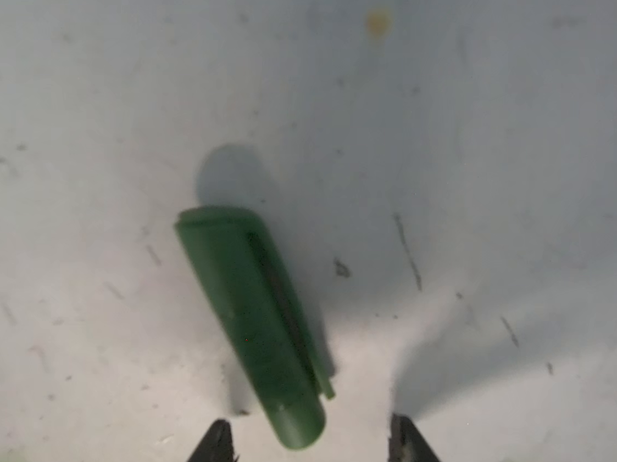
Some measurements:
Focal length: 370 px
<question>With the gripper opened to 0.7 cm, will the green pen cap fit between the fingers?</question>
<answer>No.</answer>
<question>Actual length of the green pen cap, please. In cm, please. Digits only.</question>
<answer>5.7</answer>
